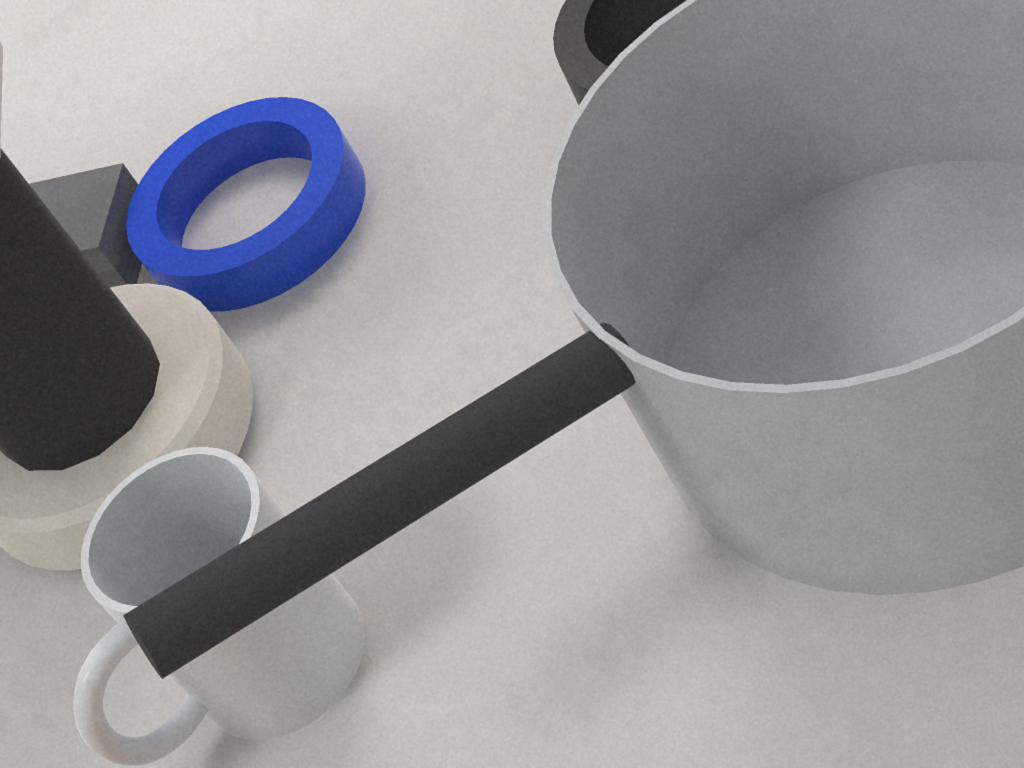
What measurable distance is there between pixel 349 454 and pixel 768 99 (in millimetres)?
213

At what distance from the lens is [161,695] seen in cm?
75.9

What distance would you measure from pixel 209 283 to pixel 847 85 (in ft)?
0.937

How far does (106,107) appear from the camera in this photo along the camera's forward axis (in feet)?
3.311

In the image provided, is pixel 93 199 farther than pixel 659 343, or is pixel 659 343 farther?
pixel 93 199

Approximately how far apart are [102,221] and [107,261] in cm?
1.8

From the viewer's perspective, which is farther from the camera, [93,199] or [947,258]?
[93,199]

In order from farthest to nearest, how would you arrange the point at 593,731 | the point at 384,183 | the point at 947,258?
1. the point at 384,183
2. the point at 947,258
3. the point at 593,731

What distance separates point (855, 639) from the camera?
0.665m

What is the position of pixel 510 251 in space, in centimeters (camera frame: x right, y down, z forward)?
(-0.1, -5.5, 83.9)

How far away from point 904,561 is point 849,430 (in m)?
0.074

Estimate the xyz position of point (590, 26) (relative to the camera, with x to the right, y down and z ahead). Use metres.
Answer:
(0.032, -0.148, 0.842)

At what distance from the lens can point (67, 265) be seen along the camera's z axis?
76.6cm

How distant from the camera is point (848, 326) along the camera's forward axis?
743 mm

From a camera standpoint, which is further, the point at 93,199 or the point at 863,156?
the point at 93,199

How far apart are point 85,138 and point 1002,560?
534 millimetres

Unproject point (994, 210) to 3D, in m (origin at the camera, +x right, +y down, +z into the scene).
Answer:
(0.178, -0.064, 0.752)

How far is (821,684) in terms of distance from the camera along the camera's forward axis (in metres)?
0.660

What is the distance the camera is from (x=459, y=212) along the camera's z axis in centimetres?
86.5

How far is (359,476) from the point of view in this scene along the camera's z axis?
1.997 ft

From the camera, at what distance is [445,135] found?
900mm

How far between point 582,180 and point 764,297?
103 millimetres

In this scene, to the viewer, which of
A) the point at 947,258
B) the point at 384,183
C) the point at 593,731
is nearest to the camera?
the point at 593,731
